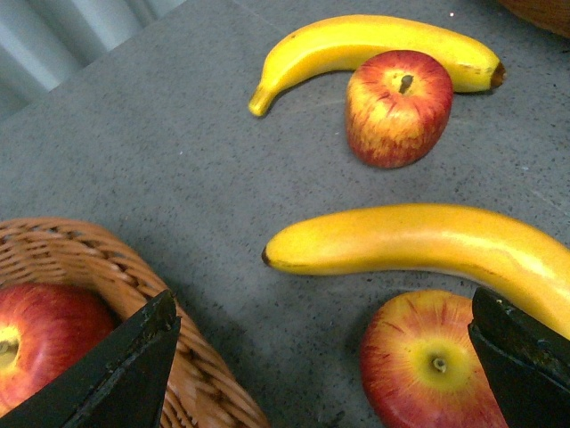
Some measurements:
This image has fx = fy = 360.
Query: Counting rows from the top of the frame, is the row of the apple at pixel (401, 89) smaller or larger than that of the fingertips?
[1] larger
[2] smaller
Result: 2
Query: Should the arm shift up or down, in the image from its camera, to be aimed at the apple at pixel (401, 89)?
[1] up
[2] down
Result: 1
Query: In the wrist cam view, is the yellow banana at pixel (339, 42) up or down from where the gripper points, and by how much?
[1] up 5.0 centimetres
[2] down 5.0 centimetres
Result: 1
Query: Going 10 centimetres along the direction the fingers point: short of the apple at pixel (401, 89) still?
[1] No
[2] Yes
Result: 2
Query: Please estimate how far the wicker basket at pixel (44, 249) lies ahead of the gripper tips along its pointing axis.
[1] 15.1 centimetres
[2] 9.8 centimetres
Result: 2
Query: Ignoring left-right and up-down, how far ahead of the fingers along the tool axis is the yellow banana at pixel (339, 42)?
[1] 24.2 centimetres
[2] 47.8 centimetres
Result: 1
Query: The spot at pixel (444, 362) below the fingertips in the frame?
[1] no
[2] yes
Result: 2
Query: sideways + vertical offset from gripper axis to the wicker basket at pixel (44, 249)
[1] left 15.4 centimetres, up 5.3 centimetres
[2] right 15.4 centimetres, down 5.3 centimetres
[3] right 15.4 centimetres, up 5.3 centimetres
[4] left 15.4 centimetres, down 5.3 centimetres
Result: 4
